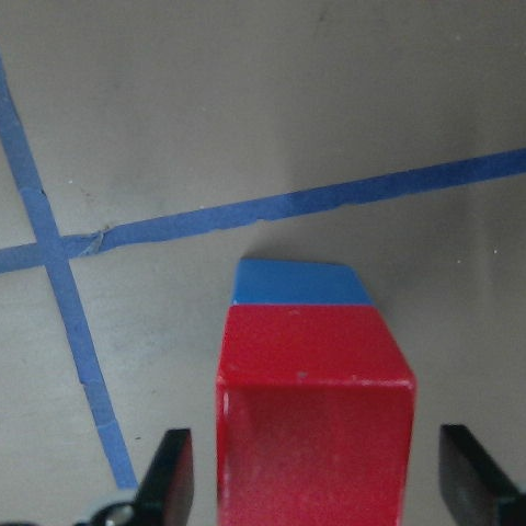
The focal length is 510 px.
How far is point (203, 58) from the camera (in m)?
0.190
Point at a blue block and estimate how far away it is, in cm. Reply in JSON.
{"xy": [265, 282], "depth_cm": 18.5}
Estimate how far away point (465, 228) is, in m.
0.211
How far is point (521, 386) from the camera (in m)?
0.234
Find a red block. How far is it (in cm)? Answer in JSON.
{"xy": [316, 382], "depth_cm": 12.1}
